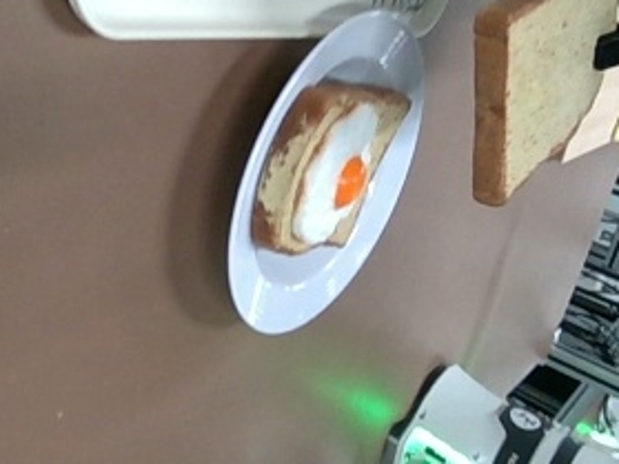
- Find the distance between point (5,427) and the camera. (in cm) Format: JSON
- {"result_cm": 42.7}
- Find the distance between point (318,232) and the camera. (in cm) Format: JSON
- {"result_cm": 53.5}
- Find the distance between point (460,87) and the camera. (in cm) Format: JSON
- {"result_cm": 77.5}
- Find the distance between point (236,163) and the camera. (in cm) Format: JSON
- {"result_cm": 51.7}
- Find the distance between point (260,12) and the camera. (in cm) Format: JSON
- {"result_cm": 47.6}
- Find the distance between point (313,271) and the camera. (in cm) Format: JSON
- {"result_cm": 60.0}
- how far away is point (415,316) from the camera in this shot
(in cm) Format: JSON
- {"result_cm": 92.0}
